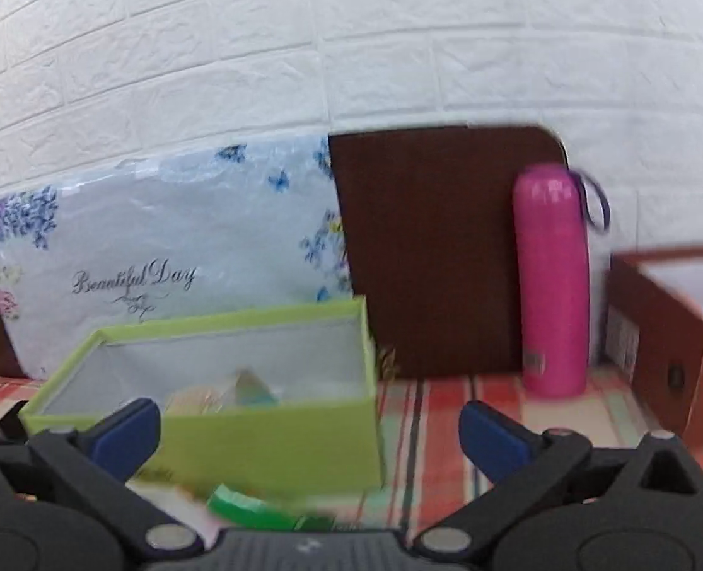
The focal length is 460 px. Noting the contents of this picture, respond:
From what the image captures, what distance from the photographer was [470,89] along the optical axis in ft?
1.289

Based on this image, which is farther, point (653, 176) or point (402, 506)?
point (653, 176)

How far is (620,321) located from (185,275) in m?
0.433

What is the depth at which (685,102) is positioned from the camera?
360mm

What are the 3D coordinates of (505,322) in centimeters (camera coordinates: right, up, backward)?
(14.9, -3.5, -43.3)

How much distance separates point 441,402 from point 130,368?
1.030 feet

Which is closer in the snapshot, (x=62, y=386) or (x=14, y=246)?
(x=62, y=386)

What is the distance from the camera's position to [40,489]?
68mm

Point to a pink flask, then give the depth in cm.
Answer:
(553, 278), 35.9 cm

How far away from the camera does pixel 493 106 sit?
0.395 metres

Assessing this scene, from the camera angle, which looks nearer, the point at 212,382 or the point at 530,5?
the point at 530,5

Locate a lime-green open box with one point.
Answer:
(244, 442)

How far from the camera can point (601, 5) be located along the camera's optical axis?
34.4cm

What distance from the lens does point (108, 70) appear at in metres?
0.420

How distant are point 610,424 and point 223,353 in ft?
1.175

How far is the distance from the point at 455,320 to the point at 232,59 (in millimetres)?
330

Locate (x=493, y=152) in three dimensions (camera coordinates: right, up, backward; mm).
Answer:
(126, 116, -388)

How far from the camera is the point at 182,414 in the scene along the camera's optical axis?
0.287 meters

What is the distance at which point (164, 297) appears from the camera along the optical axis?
1.546 feet
